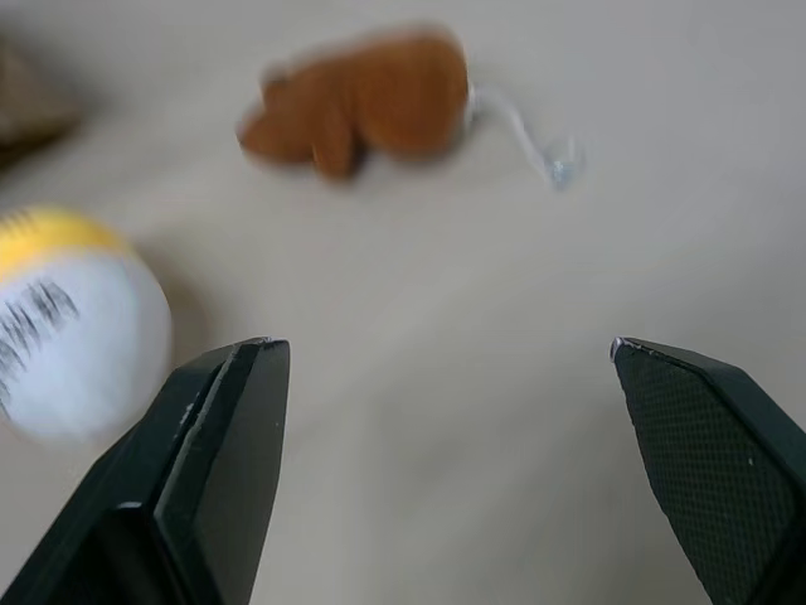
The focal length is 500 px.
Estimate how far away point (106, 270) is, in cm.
16.2
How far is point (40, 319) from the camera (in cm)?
14.8
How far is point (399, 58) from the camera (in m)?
0.214
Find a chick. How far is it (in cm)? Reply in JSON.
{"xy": [68, 323], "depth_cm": 15.0}
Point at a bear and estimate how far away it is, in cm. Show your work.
Location: (360, 101)
Edge pixels: (238, 138), (466, 81)
Span in the image = √((466 − 238)² + (138 − 81)²) = 235 px
True span ≈ 11.1 cm
Distance = focal length × true span ÷ span in the image = 500 × 11.1 ÷ 235 = 23.6 cm
